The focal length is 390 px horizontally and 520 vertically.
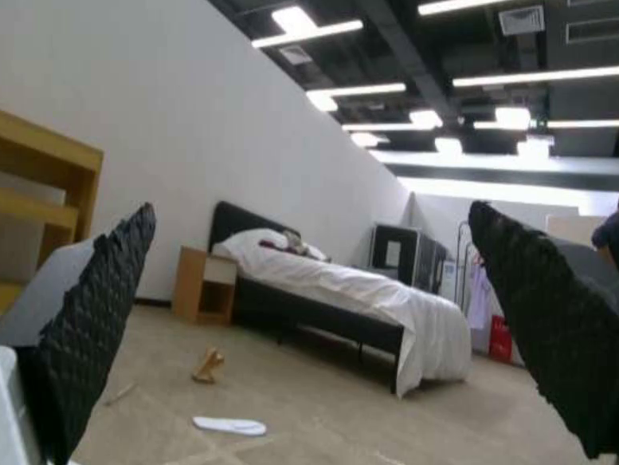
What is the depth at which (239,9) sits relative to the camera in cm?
671.7

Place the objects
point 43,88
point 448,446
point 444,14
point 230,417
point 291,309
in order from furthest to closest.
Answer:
point 444,14 → point 291,309 → point 43,88 → point 448,446 → point 230,417

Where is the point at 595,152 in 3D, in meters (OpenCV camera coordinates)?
(5.467, -1.156, 7.784)

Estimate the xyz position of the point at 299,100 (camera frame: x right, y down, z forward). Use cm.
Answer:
(-13.0, -121.6, 471.5)

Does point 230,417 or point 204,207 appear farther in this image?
point 204,207

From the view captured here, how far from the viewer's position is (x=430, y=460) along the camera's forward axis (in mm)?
1621

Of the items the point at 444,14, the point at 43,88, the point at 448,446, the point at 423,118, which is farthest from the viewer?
the point at 423,118

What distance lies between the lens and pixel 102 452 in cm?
101.8

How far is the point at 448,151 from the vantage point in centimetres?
854.1

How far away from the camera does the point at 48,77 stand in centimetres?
242.5

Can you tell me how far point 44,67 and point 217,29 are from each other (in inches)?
63.15

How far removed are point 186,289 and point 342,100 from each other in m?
6.20

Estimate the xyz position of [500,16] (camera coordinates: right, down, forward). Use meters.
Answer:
(2.527, -2.156, 5.263)

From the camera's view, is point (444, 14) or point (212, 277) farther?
point (444, 14)

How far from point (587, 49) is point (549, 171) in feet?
8.48

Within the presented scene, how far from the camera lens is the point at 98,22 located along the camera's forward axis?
2670 millimetres

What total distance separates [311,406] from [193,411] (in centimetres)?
62.4

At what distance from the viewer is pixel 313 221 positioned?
5111 millimetres

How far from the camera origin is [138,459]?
1.04 metres

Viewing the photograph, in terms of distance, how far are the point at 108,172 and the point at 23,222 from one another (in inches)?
24.68

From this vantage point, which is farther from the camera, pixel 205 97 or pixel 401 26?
pixel 401 26

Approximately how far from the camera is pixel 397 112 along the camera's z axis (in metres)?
8.65

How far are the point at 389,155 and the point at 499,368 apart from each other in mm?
4526
